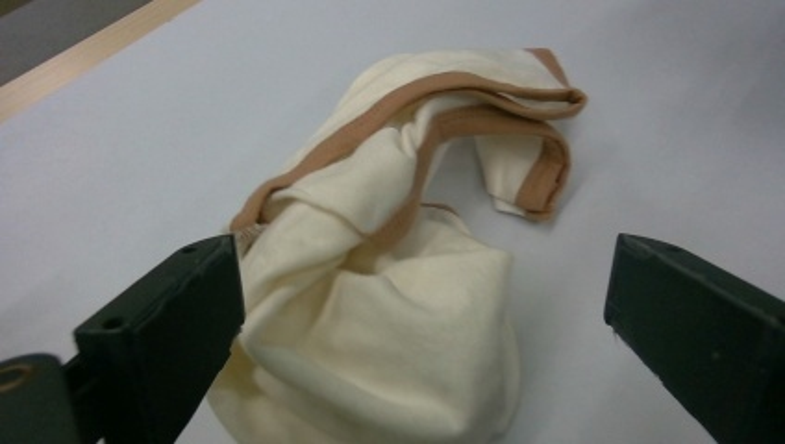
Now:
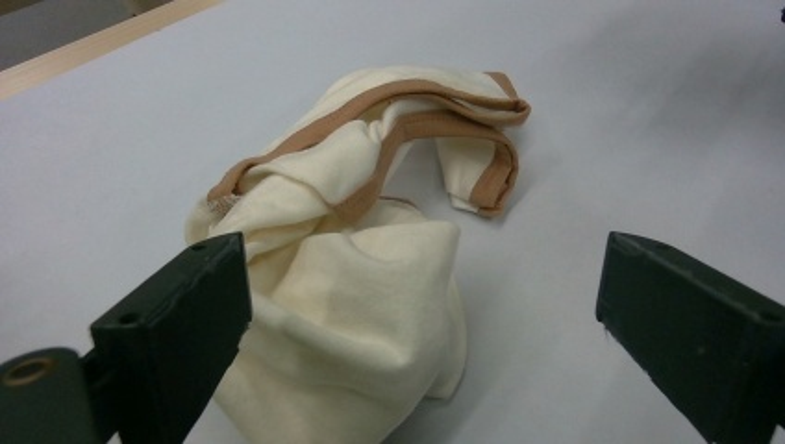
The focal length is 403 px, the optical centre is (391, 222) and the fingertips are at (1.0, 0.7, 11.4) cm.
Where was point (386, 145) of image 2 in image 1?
[421, 154]
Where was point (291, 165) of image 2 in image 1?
[318, 191]
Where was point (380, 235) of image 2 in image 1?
[423, 270]
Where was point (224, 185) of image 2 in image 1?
[247, 215]
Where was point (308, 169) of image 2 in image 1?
[337, 195]
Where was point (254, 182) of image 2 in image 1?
[279, 208]
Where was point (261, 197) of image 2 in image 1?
[288, 231]
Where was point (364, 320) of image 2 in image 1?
[412, 379]
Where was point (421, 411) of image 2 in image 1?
out of view
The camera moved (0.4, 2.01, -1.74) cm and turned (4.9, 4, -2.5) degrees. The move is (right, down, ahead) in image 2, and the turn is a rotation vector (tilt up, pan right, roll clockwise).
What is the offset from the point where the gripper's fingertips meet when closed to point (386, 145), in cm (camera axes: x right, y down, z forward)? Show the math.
In image 1: (421, 154)
Lens distortion: small
With the camera's turn undone = (421, 154) rotated by (-4.9, -4, 2.5) degrees = (395, 190)
Shift in y = 190 - 145 = 45 px
Pixels from centre = 190 - 222 = -32 px
Depth = (focal length * move down - pixels from centre * move ahead) / shift = (403 * 2.01 - (-32) * (-1.74)) / 45 = (810.03 - 55.68) / 45 = 754.35 / 45 = 16.8 cm
Right of the camera = (x - centre x) * depth / focal length = (386 - 391) * 16.8 / 403 = -0.2 cm
Down from the camera = (y - centre y) * depth / focal length = (145 - 222) * 16.8 / 403 = -3.2 cm
Offset = (right, down, depth) - fingertips = (-0.2, -3.2, 16.8) - (1.0, 0.7, 11.4) = (-1.2, -3.9, 5.4) cm
If I closed now, would that point be between the fingertips? no
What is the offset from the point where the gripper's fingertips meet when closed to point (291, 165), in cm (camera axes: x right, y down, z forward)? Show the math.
In image 1: (318, 191)
Lens distortion: small
With the camera's turn undone = (318, 191) rotated by (-4.9, -4, 2.5) degrees = (289, 222)
Shift in y = 222 - 165 = 57 px
Pixels from centre = 222 - 222 = 0 px
Depth = (focal length * move down - pixels from centre * move ahead) / shift = (403 * 2.01 - 0 * (-1.74)) / 57 = (810.03 - 0) / 57 = 810.03 / 57 = 14.2 cm
Right of the camera = (x - centre x) * depth / focal length = (291 - 391) * 14.2 / 403 = -3.5 cm
Down from the camera = (y - centre y) * depth / focal length = (165 - 222) * 14.2 / 403 = -2.0 cm
Offset = (right, down, depth) - fingertips = (-3.5, -2.0, 14.2) - (1.0, 0.7, 11.4) = (-4.5, -2.7, 2.8) cm
If I closed now, would that point be between the fingertips? no
